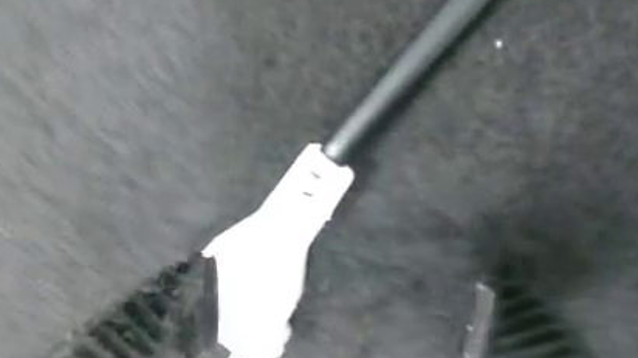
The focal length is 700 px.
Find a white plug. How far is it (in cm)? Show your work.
Location: (262, 253)
Edge pixels: (206, 248), (302, 286)
Size in pixels = √((302 − 206)² + (286 − 248)²) = 103 px
Actual size ≈ 2.0 cm
Distance = focal length × actual size ÷ size in pixels = 700 × 2.0 ÷ 103 = 13.6 cm
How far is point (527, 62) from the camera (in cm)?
10.7
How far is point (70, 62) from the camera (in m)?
0.14
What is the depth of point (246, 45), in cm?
12.3
